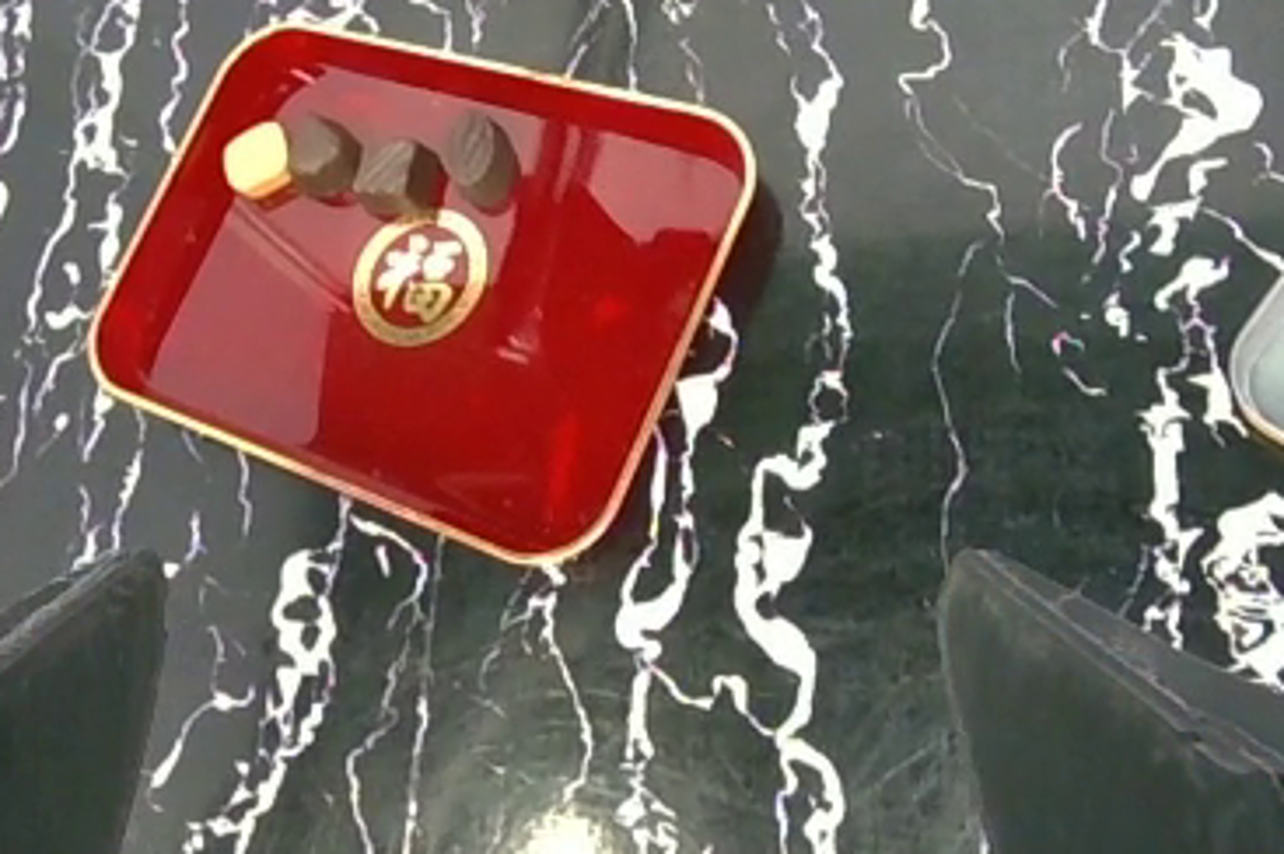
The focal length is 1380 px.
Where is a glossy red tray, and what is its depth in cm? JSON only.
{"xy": [484, 404], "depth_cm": 48.6}
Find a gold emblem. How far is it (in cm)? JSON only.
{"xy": [421, 274], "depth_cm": 51.4}
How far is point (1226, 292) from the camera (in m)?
0.409
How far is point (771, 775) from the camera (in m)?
0.412
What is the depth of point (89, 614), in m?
0.127
